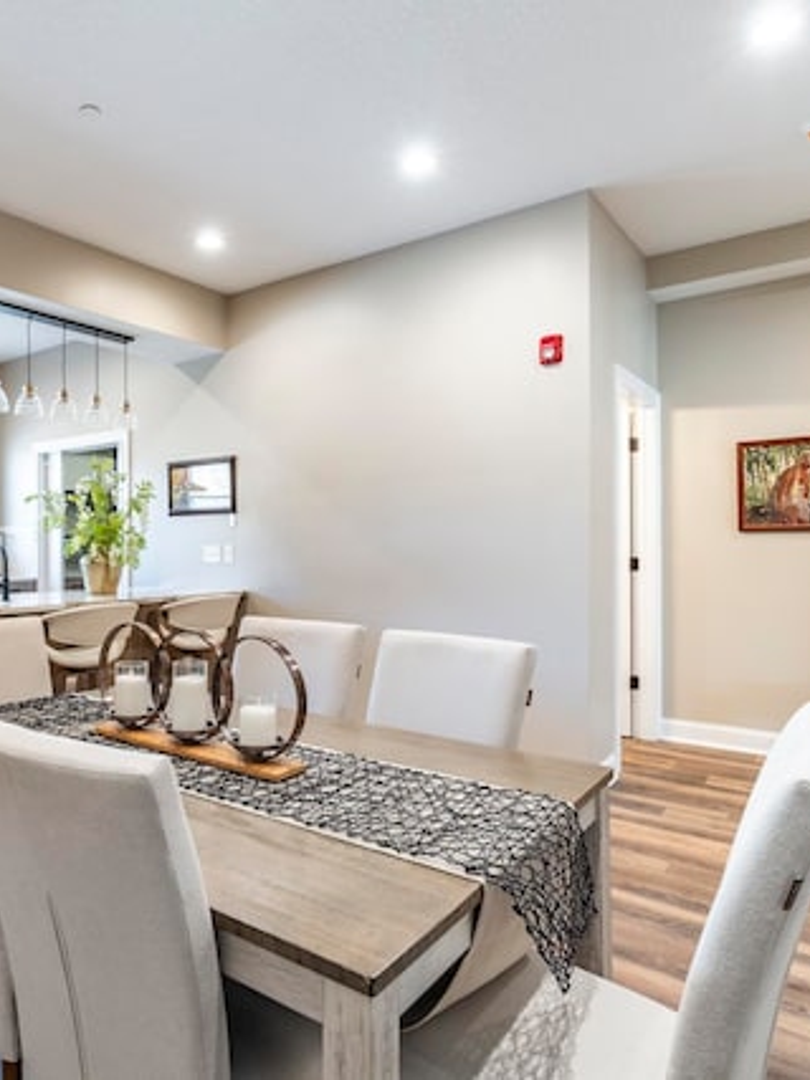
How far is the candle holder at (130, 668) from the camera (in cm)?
180.2
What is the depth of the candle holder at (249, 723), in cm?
155.6
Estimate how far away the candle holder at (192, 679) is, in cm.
168.0
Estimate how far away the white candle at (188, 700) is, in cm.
167.4
